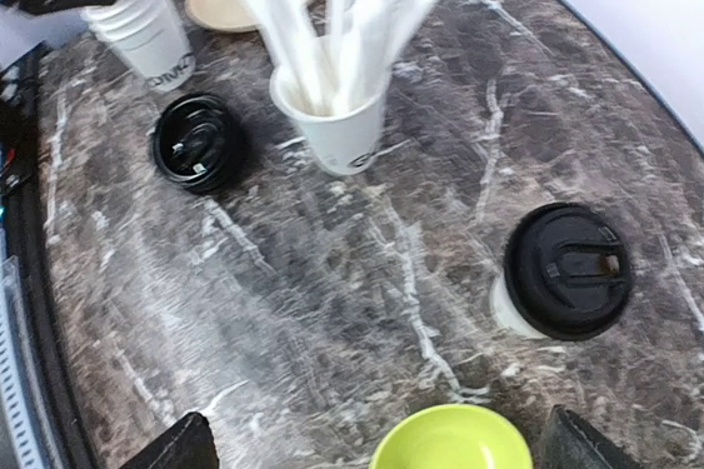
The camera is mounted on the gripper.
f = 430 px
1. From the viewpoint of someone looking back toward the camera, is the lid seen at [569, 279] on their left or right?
left
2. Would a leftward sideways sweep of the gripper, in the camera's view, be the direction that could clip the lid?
no
